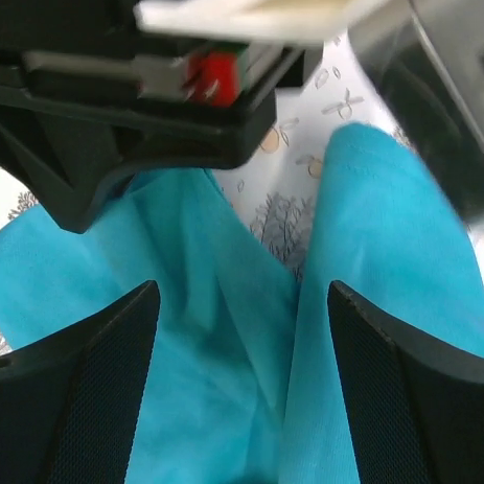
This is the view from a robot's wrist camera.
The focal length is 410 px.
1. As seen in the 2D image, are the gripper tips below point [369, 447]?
No.
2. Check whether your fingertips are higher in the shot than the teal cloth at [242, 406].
Yes.
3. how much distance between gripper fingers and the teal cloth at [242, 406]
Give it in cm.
About 7.1 cm.
